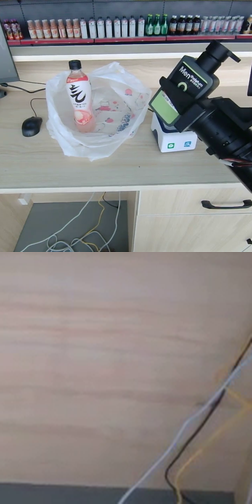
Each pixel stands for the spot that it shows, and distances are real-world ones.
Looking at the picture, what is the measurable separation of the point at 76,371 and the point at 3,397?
0.546 ft

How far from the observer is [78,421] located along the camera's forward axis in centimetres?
113.2

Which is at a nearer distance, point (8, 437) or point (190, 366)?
point (190, 366)

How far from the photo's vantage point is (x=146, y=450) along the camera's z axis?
46.94 inches

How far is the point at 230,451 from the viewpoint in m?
1.184

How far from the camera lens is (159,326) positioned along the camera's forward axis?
963 mm

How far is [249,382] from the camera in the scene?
1.035 meters

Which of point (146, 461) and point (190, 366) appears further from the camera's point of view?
point (146, 461)

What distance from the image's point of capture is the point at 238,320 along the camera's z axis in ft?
3.112

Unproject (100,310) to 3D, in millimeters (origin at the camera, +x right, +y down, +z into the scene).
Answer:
(-43, -115, 940)

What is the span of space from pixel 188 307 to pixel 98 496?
0.540 m

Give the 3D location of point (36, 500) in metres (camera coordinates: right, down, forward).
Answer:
(-0.208, 0.288, 1.241)

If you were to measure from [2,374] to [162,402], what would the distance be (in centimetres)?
32.4

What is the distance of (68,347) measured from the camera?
0.997m

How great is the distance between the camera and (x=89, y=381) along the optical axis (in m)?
1.055

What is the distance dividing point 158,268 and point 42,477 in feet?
2.018

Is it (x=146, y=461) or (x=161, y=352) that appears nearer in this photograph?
(x=161, y=352)

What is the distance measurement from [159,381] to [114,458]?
0.255 m

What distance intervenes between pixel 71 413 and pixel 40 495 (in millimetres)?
256

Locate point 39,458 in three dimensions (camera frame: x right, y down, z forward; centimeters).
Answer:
(-19.5, 18.6, 121.5)

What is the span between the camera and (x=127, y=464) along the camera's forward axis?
123.0cm
